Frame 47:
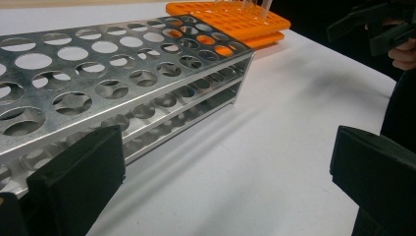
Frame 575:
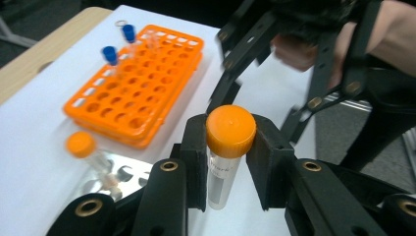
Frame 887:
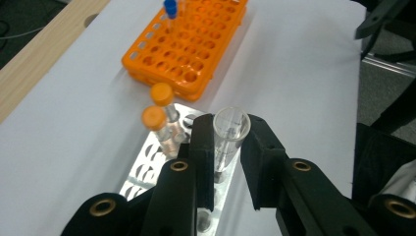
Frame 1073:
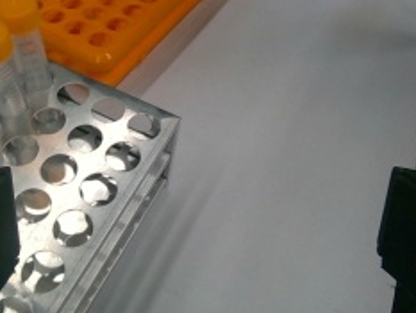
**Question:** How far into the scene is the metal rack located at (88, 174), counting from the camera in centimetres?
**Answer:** Roughly 19.2 cm.

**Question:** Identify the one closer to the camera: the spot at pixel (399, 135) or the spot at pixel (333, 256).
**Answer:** The spot at pixel (333, 256) is closer to the camera.

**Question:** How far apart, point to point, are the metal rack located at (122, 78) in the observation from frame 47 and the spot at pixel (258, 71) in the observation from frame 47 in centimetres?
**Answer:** I'd say 26.2 cm.

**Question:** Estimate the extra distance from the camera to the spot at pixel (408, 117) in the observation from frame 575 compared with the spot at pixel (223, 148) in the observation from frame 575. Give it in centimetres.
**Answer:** Around 30.6 cm, I think.

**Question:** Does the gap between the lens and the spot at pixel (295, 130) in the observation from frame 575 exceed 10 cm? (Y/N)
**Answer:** Y

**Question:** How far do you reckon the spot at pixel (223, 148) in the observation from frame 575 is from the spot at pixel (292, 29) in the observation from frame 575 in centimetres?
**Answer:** Estimated: 10.7 cm.

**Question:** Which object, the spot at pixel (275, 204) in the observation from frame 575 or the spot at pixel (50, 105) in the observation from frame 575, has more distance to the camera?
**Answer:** the spot at pixel (50, 105) in the observation from frame 575

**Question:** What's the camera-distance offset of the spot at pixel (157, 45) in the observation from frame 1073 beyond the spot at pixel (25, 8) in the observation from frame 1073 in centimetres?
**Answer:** Roughly 18.6 cm farther from the camera.

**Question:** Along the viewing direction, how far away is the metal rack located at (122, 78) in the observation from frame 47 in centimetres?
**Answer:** The camera is 14.0 cm from the metal rack located at (122, 78) in the observation from frame 47.

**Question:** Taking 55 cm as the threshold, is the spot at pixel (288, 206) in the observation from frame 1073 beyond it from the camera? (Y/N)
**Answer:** N

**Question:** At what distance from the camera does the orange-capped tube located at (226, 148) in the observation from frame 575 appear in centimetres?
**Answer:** About 8.8 cm from the camera.

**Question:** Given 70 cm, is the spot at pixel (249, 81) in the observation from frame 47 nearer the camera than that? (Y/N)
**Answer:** Y

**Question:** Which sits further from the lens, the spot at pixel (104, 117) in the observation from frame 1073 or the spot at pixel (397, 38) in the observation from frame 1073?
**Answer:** Farther: the spot at pixel (397, 38) in the observation from frame 1073

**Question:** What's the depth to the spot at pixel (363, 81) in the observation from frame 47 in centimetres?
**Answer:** The spot at pixel (363, 81) in the observation from frame 47 sits about 42.4 cm away.

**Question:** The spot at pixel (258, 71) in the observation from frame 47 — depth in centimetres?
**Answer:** The spot at pixel (258, 71) in the observation from frame 47 sits about 35.5 cm away.

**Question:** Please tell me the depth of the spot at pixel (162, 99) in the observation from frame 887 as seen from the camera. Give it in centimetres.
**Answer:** 19.4 cm, roughly.

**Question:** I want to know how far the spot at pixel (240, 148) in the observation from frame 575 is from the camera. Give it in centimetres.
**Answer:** Depth: 8.9 cm.

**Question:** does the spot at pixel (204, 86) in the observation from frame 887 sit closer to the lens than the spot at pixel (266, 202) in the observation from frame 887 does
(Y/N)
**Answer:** N

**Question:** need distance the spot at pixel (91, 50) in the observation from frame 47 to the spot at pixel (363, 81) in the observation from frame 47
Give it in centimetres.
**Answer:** About 48.0 cm apart.

